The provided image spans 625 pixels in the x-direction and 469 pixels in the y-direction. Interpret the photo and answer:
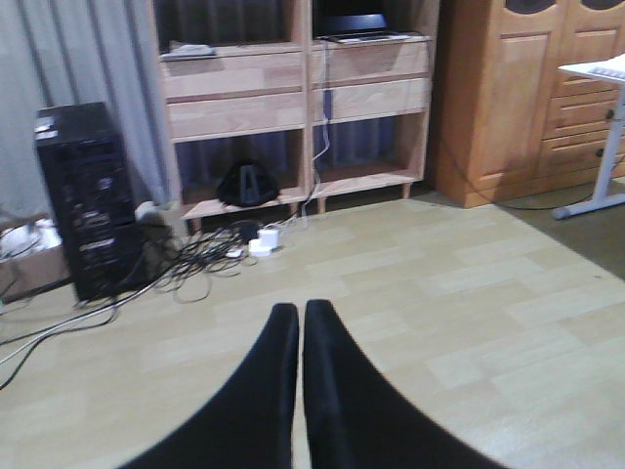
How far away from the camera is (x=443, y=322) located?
5.103ft

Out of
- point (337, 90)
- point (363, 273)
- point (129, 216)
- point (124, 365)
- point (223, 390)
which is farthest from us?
point (337, 90)

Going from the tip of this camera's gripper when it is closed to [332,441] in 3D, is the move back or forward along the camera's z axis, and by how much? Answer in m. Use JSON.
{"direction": "back", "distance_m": 0.056}

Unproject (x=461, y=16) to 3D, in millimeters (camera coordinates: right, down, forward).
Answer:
(677, -840, 2060)

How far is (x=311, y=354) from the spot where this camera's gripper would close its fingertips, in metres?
0.026

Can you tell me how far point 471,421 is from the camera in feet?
3.981

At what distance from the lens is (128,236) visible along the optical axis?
5.588ft

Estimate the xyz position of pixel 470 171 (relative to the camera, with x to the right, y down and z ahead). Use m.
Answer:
(0.773, -0.197, 2.222)

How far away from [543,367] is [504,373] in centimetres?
11.7

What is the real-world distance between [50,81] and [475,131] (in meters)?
1.834

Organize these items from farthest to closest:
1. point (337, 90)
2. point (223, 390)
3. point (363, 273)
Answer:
1. point (337, 90)
2. point (363, 273)
3. point (223, 390)

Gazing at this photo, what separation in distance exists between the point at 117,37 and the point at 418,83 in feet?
4.304

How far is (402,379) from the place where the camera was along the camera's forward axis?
1347 millimetres

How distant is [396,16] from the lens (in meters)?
2.329

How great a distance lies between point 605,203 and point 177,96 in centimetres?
194.4

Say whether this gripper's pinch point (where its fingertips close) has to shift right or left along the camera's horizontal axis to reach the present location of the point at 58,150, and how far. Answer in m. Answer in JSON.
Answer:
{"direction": "left", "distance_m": 0.743}

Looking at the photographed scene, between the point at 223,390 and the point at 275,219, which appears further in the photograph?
the point at 275,219

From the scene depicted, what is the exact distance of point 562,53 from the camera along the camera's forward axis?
2.113 m

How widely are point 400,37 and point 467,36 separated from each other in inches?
11.64

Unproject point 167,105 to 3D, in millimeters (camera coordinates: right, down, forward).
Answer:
(-510, -417, 1848)

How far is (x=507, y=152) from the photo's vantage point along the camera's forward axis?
2.248 m

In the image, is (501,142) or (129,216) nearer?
(129,216)

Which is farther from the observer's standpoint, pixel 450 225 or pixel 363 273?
pixel 450 225

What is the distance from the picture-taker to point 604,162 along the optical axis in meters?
2.158

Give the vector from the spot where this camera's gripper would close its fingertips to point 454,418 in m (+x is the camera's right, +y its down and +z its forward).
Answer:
(0.383, 0.481, 1.101)

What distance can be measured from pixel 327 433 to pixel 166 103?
1907mm

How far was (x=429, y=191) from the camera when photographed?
8.224 ft
